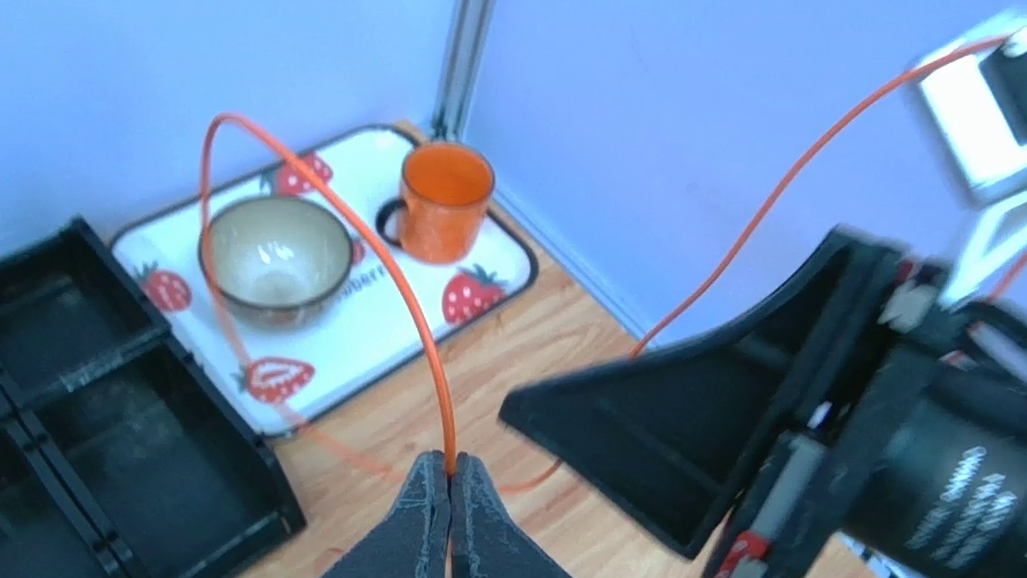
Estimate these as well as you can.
Taking max over x of the image's centre point and the black compartment tray at (172, 475), which would be picked, the centre or the object?
Options: the object | the centre
-> the centre
If every pixel's y were replaced by height minus y, which side would the bowl at (279, 266) land on, right or left?
Options: right | left
-> left
Which side edge of the frame is the bowl at (279, 266) closest to: right or left?
Options: left | right
-> left
